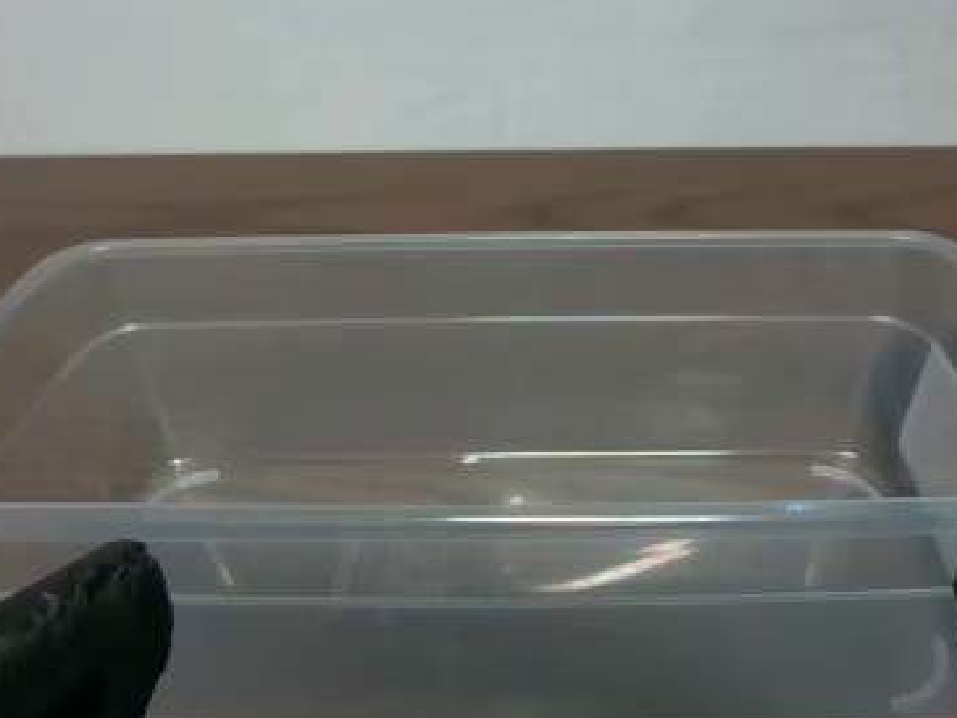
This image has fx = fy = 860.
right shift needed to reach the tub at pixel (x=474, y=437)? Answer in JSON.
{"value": false}
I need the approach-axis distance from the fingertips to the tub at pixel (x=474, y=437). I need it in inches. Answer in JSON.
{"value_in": 8.2}
